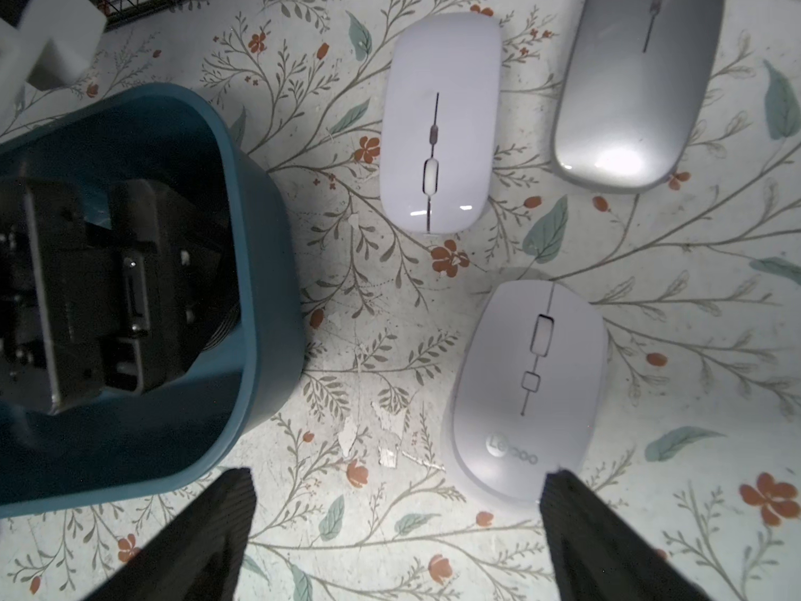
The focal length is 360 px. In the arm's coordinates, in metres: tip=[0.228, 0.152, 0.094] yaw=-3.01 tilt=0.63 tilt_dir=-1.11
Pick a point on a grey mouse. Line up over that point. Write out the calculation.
Grey mouse: at (644, 49)
Going straight down, the gripper lands at: (441, 422)
Gap right in the picture ≈ 0.092 m
Gap up in the picture ≈ 0.154 m
Picture right, in the arm's axes = (cos(yaw), sin(yaw)) = (cos(-3.01), sin(-3.01)) = (-0.991, -0.131)
Picture up, in the arm's axes = (-sin(yaw), cos(yaw)) = (0.131, -0.991)
Move = gap right × picture right + gap up × picture up = 0.092 × (-0.991, -0.131) + 0.154 × (0.131, -0.991) = (-0.071, -0.165) m
Target = tip + move = (0.228, 0.152) + (-0.071, -0.165) = (0.157, -0.013) m
Length of the move = √((-0.071)² + (-0.165)²) = 0.180 m
Lined up already (within 0.02 m)? 0.180 ≥ 0.02, so no
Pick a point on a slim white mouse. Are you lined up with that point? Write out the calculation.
Slim white mouse: at (520, 412)
Going straight down, the gripper lands at: (441, 422)
Gap right in the picture ≈ 0.034 m
Gap up in the picture ≈ 0.009 m
Picture right, in the arm's axes = (cos(yaw), sin(yaw)) = (cos(-3.01), sin(-3.01)) = (-0.991, -0.131)
Picture up, in the arm's axes = (-sin(yaw), cos(yaw)) = (0.131, -0.991)
Move = gap right × picture right + gap up × picture up = 0.034 × (-0.991, -0.131) + 0.009 × (0.131, -0.991) = (-0.033, -0.013) m
Target = tip + move = (0.228, 0.152) + (-0.033, -0.013) = (0.195, 0.139) m
Length of the move = √((-0.033)² + (-0.013)²) = 0.035 m
Lined up (within 0.02 m)? 0.035 ≥ 0.02, so no
